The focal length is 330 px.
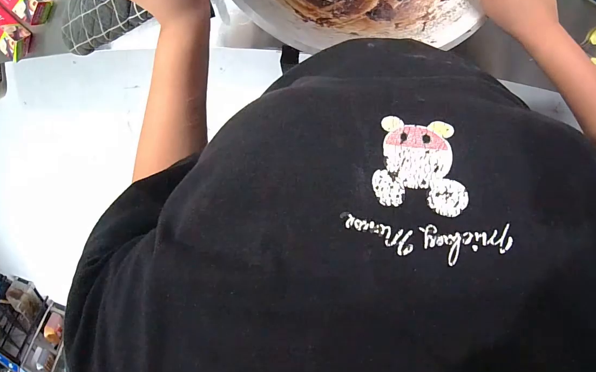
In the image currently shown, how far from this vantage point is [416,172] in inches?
5.63

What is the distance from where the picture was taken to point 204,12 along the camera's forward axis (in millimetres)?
248

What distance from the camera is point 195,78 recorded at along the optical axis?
0.28 metres

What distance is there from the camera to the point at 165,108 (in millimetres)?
284

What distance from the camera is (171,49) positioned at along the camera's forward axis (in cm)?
25.5

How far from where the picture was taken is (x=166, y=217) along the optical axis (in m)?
0.17

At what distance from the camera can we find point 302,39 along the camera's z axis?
0.989ft

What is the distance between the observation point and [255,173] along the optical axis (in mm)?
148

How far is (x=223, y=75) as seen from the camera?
50.11 inches
